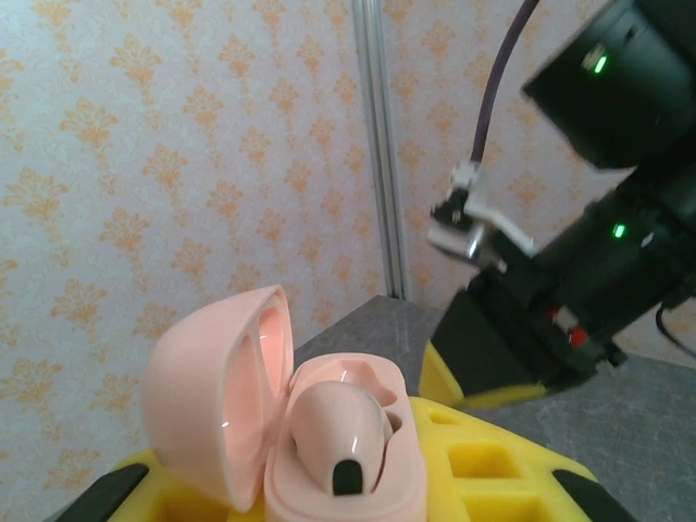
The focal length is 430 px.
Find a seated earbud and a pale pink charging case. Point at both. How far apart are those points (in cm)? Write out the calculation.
Seated earbud: pixel (339, 424), depth ≈ 5.8 cm
Pale pink charging case: pixel (221, 388), depth ≈ 5.4 cm
Gap across the image ≈ 1.6 cm
Depth gap = 5.8 − 5.4 = 0.4 cm
Total distance = √(gap across the image² + depth gap²) = √(1.6² + 0.4²) = 1.6 cm
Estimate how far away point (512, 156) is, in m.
0.679
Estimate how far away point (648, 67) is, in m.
0.176
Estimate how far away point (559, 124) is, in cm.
20.3
